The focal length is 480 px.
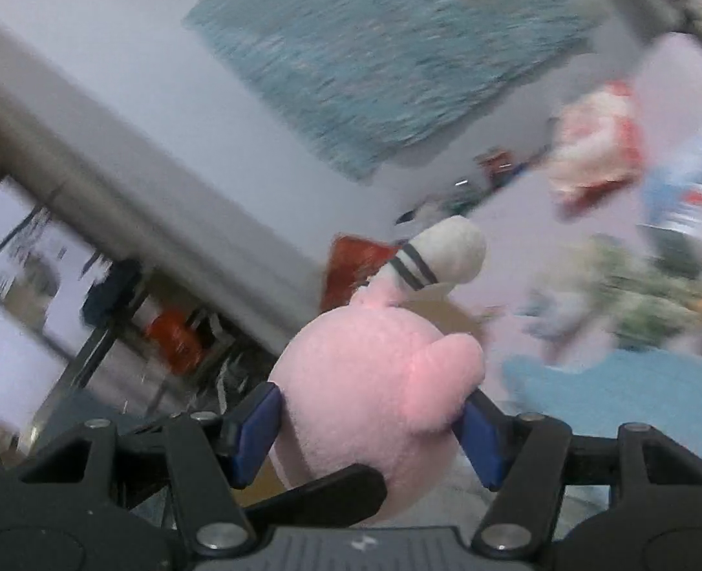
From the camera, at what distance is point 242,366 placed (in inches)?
80.16

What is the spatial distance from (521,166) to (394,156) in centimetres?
52.8

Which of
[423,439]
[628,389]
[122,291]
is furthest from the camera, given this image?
[122,291]

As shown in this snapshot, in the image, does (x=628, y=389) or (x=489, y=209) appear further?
(x=489, y=209)

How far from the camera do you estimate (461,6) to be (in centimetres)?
147.9

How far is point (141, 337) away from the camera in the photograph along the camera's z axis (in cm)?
254.3

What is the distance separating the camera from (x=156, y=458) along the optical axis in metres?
0.08

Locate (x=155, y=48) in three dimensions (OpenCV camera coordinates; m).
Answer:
(-0.868, -1.040, 1.845)

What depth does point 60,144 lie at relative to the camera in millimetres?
1582

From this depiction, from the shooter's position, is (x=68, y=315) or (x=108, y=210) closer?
(x=108, y=210)

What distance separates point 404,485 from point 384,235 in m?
1.95

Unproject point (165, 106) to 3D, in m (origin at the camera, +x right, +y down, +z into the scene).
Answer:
(-0.720, -0.688, 1.695)

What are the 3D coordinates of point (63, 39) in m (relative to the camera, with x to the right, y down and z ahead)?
(-1.195, -1.010, 1.566)

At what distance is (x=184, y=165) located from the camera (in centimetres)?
162.2

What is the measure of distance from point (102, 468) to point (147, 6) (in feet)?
7.53

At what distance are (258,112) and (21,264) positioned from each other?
5.743ft

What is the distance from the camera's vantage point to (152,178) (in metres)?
1.63

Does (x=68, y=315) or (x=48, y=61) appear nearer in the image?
(x=48, y=61)

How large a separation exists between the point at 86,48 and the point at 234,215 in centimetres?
98.8

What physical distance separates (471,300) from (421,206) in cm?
142.8

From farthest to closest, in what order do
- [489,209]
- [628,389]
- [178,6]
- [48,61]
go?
1. [178,6]
2. [48,61]
3. [489,209]
4. [628,389]

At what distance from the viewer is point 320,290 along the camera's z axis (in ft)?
5.88

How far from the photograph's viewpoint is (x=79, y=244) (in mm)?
2720
